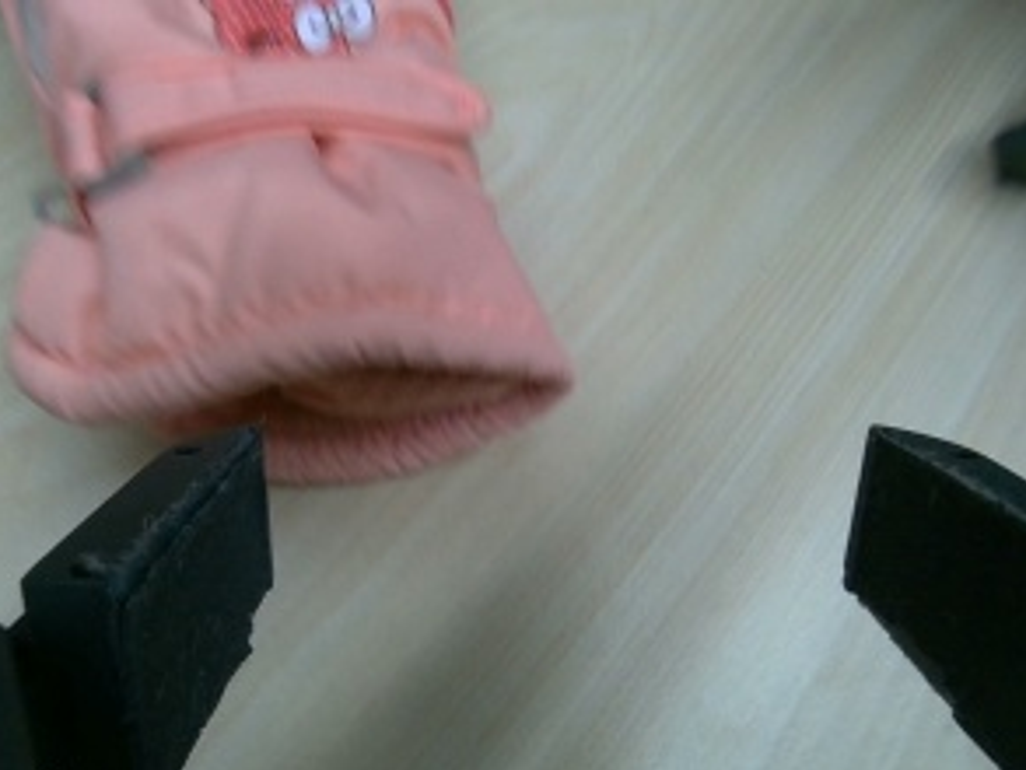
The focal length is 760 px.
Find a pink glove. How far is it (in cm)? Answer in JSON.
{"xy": [274, 285], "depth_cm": 11.3}
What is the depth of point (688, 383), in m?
0.172
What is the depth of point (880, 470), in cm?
8.6
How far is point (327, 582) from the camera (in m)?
0.147
